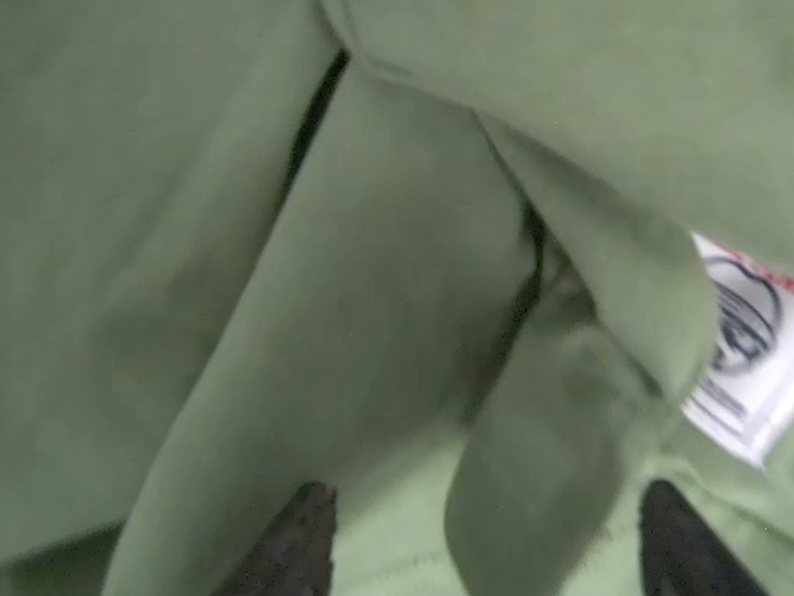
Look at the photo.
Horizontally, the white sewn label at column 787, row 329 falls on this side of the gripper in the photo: right
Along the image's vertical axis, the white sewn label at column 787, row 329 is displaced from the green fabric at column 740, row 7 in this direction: down.
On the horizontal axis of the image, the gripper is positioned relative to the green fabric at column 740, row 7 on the left.
